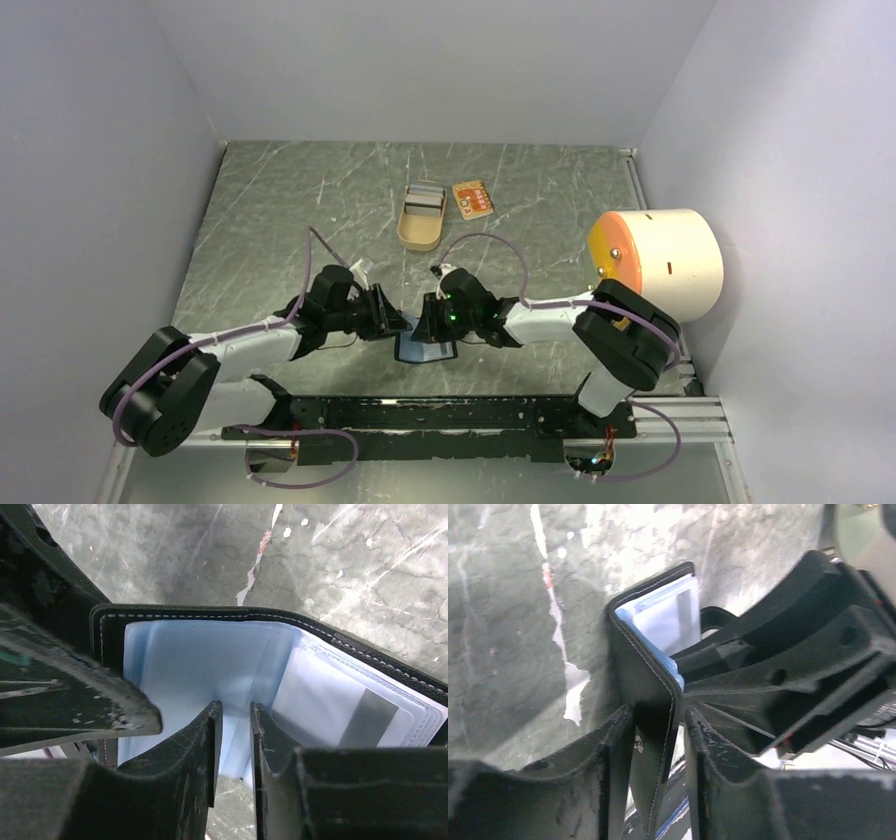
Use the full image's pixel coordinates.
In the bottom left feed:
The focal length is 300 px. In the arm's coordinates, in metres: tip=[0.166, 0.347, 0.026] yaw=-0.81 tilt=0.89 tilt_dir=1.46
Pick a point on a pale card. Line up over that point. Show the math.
Pale card: at (337, 707)
Going straight down, the gripper lands at: (235, 708)
Offset right in the picture ≈ 0.046 m
Offset up in the picture ≈ 0.007 m
Picture right, in the arm's axes = (cos(yaw), sin(yaw)) = (cos(-0.81), sin(-0.81)) = (0.689, -0.724)
Picture up, in the arm's axes = (-sin(yaw), cos(yaw)) = (0.724, 0.689)
Move = offset right × picture right + offset up × picture up = 0.046 × (0.689, -0.724) + 0.007 × (0.724, 0.689) = (0.037, -0.028) m
New position = tip + move = (0.166, 0.347) + (0.037, -0.028) = (0.203, 0.319) m
Length of the move = √(0.037² + (-0.028)²) = 0.046 m
Lined up already (within 0.02 m)? 0.046 ≥ 0.02, so no
